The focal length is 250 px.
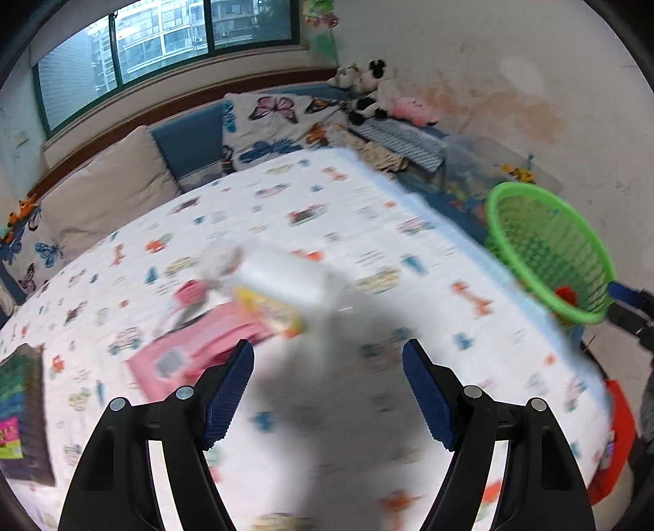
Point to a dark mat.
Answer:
[21, 409]

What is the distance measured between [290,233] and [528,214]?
0.421 metres

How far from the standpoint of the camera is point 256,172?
41.0 cm

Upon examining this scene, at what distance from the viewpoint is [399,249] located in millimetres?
274

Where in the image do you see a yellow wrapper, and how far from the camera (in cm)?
[270,311], 19.6 cm

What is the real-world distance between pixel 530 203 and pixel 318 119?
0.943 m

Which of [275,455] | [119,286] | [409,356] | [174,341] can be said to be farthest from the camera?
[119,286]

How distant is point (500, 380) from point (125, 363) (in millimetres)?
360

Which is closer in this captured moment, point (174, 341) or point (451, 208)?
point (174, 341)

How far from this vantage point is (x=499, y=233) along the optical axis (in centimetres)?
25.0

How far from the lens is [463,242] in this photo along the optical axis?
280 mm

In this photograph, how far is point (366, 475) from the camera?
13.5 cm

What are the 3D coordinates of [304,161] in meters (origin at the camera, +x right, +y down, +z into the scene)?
(-0.040, -0.214, 0.426)

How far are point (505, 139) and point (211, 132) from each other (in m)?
1.213

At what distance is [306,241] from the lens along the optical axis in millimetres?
286

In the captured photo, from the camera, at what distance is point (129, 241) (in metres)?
0.307

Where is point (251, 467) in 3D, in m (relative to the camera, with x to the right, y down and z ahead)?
(-0.054, 0.138, 0.139)

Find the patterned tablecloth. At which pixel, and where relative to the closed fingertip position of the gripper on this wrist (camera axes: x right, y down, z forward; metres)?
[368,229], offset (0.051, -0.094, 0.166)

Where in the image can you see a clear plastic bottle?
(286, 278)

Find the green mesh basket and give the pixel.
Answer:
(548,249)

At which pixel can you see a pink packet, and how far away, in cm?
(196, 351), 17.0 cm

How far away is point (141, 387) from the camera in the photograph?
0.488ft

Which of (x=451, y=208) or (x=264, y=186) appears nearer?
(x=264, y=186)
